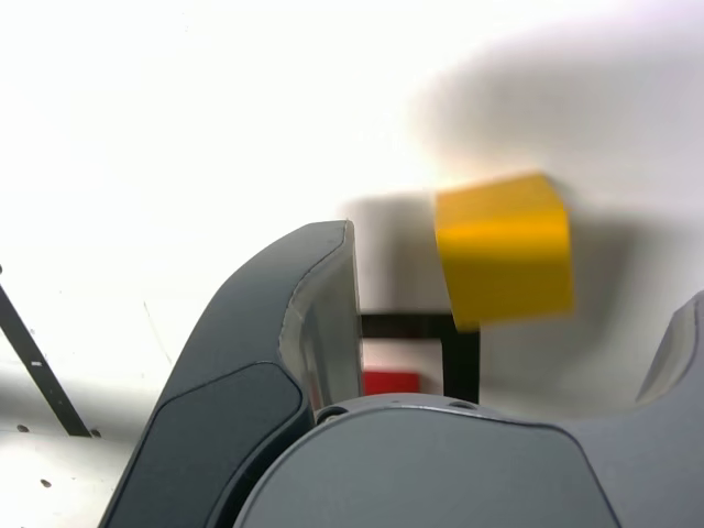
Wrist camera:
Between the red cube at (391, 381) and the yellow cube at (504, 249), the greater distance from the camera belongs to the red cube.
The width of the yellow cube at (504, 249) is 0.040 metres.
